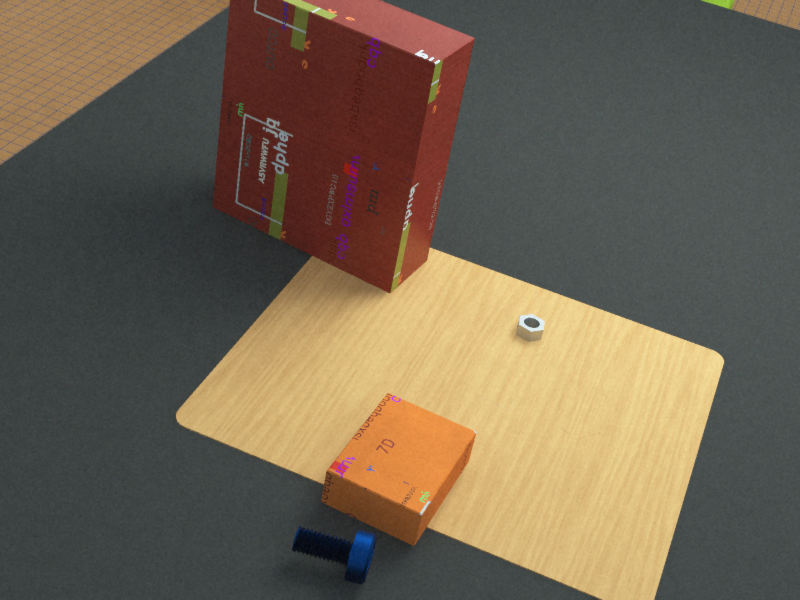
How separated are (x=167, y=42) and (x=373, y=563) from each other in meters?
2.44

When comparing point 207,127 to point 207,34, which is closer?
point 207,127

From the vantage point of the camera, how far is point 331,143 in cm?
91.6

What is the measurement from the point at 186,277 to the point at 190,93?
0.945 ft

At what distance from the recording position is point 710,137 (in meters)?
1.26

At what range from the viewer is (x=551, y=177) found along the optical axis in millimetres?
1142

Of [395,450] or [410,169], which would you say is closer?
[395,450]

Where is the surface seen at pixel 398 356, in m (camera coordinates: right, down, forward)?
(-0.001, 0.041, 0.898)

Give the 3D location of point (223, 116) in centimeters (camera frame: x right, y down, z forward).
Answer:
(-13.7, -14.3, 95.8)

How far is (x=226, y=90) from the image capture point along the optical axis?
37.17 inches

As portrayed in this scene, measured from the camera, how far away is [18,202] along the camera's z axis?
38.38 inches

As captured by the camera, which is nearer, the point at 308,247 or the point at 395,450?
the point at 395,450

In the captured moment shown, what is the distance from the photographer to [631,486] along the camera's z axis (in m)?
0.83

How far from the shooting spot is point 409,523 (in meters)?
0.75

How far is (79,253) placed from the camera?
3.069 feet

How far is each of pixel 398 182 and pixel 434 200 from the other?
0.06 m

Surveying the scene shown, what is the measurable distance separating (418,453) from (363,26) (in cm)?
30.4
